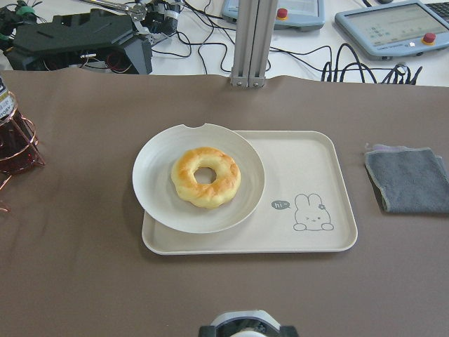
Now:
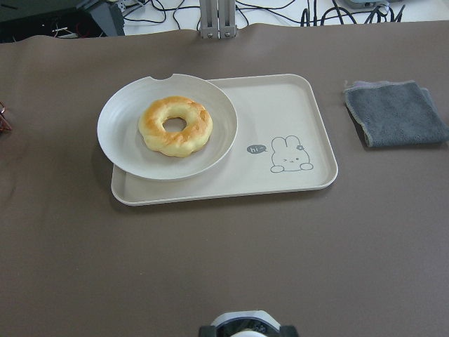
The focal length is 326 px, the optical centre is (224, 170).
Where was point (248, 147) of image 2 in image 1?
[272, 202]
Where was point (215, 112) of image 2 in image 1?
[243, 164]
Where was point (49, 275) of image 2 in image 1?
[79, 320]
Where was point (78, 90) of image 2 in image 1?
[111, 128]
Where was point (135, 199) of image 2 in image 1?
[164, 248]
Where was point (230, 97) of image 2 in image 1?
[258, 151]
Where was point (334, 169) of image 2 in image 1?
[353, 232]
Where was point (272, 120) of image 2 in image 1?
[296, 176]
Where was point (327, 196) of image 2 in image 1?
[346, 258]
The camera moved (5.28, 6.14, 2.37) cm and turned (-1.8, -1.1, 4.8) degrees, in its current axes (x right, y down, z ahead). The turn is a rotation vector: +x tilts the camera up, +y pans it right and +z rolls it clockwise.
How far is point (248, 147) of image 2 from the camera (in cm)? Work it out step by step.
Match in image 1: (272, 202)
Lens distortion: small
Corrected for the turn = (272, 202) rotated by (1.8, 1.1, -4.8) degrees = (280, 187)
Shift in y = 187 - 147 = 40 px
Pixels from centre = 187 - 170 = 17 px
Depth = (focal length × move down - pixels from centre × move ahead) / shift = (326 × 6.14 - 17 × 2.37) / 40 = (2001.64 - 40.29) / 40 = 1961.35 / 40 = 49.0 cm
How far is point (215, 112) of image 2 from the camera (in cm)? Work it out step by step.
Match in image 1: (243, 164)
Lens distortion: small
Corrected for the turn = (243, 164) rotated by (1.8, 1.1, -4.8) degrees = (248, 152)
Shift in y = 152 - 112 = 40 px
Pixels from centre = 152 - 170 = -18 px
Depth = (focal length × move down - pixels from centre × move ahead) / shift = (326 × 6.14 - (-18) × 2.37) / 40 = (2001.64 - (-42.66)) / 40 = 2044.3 / 40 = 51.1 cm
